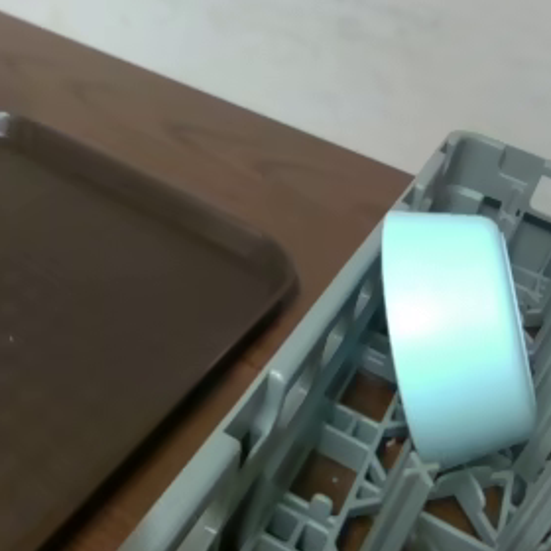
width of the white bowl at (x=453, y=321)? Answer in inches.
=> approx. 2.0 in
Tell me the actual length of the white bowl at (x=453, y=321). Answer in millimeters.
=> approx. 99 mm
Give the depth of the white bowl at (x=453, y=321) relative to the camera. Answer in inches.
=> approx. 9.6 in
